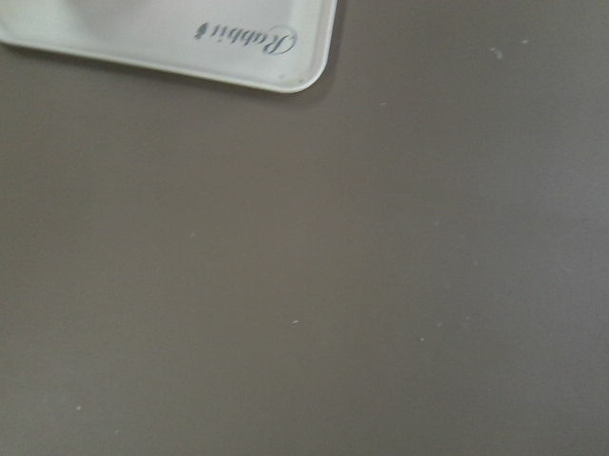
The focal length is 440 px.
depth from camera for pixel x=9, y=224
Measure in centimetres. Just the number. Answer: 38.7
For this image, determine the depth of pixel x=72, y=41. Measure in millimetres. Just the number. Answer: 389
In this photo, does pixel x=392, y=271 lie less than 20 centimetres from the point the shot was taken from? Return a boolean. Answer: False
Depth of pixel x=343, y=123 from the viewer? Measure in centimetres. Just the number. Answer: 38.9
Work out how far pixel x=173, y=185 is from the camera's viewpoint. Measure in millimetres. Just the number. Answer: 387
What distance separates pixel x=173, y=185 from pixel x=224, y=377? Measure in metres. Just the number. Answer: 0.172
